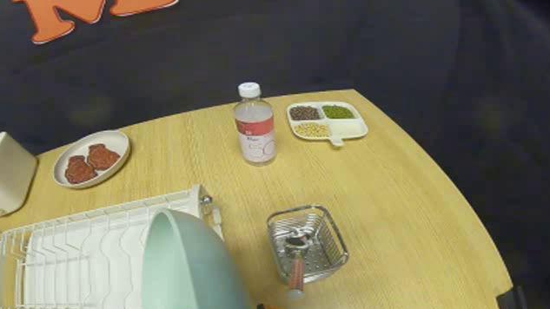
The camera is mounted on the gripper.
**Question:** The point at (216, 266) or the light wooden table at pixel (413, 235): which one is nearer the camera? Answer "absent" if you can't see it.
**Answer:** point at (216, 266)

